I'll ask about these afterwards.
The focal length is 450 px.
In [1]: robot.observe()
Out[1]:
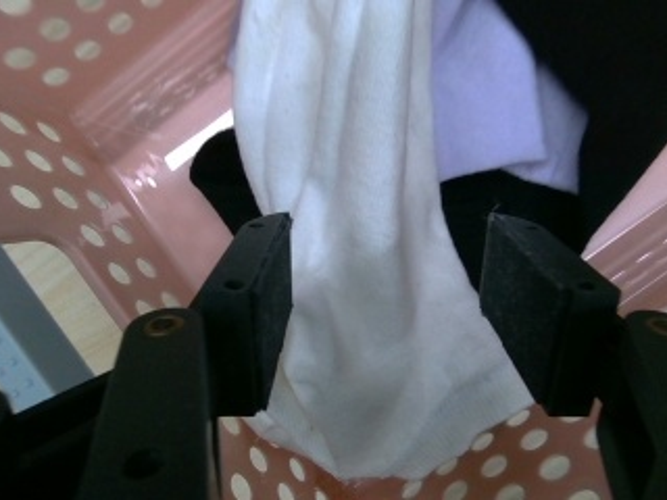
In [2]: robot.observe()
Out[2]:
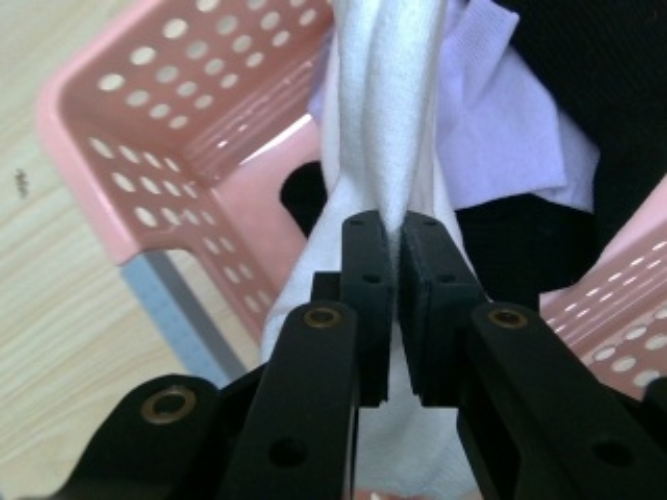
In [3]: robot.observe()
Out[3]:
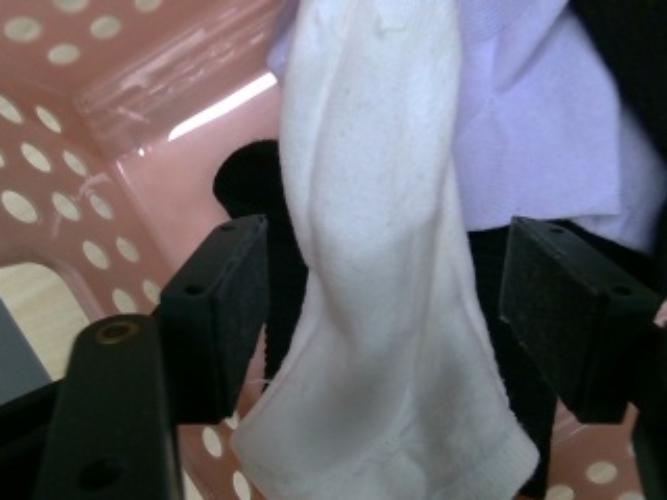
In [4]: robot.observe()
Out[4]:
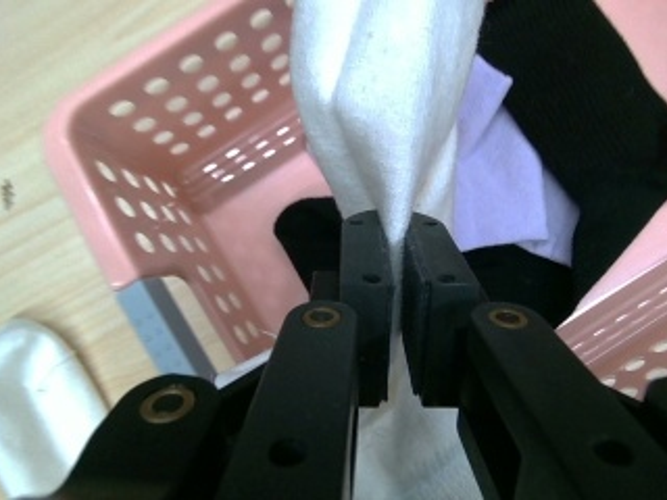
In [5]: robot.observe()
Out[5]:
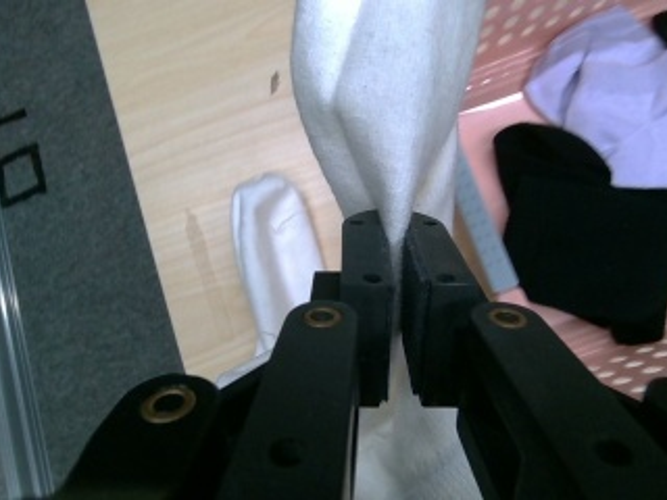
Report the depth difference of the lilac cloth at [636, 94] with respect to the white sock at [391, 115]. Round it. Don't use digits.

Sixteen centimetres

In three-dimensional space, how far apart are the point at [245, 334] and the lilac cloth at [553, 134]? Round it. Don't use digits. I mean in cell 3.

Eleven centimetres

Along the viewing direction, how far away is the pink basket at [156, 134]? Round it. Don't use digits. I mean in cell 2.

Twenty-one centimetres

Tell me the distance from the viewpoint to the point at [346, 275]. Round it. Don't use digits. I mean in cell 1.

Twelve centimetres

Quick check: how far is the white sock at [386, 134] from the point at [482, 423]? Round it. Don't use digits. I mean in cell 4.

Six centimetres

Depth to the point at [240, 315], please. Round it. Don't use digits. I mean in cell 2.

Eighteen centimetres

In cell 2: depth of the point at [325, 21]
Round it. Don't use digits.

Twenty-one centimetres

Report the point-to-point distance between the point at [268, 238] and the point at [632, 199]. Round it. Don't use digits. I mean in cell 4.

Seventeen centimetres

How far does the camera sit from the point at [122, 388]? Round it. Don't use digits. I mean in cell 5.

Ninety-seven centimetres

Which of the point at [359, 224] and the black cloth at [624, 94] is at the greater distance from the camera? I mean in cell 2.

The black cloth at [624, 94]

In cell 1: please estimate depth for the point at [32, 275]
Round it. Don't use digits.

Twenty centimetres

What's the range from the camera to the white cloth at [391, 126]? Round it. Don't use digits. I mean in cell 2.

Eleven centimetres

